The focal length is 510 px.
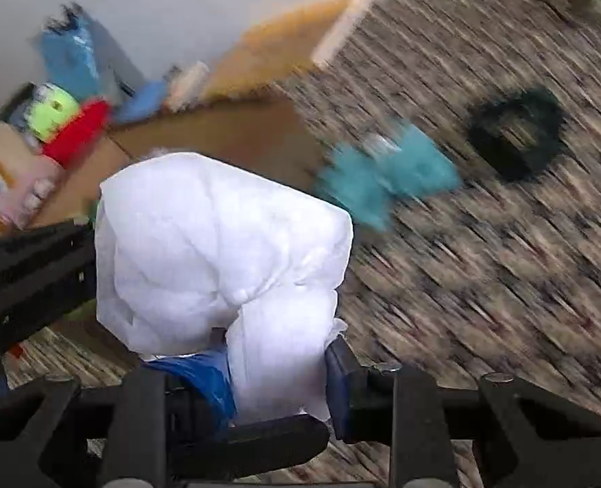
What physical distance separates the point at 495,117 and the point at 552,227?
0.373ft

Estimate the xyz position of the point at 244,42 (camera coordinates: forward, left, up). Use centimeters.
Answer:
(81.3, 9.3, 34.0)

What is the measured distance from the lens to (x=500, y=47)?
0.419 metres

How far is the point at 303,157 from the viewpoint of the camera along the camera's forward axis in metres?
0.345

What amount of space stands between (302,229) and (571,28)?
0.382m

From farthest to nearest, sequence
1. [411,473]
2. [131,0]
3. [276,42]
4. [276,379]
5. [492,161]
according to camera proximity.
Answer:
[131,0], [276,42], [492,161], [276,379], [411,473]

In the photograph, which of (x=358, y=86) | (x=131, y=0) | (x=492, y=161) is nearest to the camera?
(x=492, y=161)

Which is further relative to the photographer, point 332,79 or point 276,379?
point 332,79

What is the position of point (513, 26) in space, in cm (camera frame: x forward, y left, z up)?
(42.9, -20.7, 20.6)

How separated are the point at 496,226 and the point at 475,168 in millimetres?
60

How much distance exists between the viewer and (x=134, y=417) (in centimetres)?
7.3

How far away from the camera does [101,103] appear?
0.973m

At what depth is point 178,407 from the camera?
0.299ft

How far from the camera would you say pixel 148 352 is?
0.133 m

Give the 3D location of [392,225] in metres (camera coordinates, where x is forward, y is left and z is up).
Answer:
(0.353, -0.064, 0.013)

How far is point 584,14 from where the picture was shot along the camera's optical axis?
0.375 meters

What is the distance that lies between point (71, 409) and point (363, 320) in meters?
0.249

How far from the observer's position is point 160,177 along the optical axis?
131mm

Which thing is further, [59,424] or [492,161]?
[492,161]

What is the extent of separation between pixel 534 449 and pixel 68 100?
1.104m

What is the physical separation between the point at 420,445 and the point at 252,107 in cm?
33.3

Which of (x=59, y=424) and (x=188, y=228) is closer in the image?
(x=59, y=424)

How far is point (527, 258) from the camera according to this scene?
0.270 m
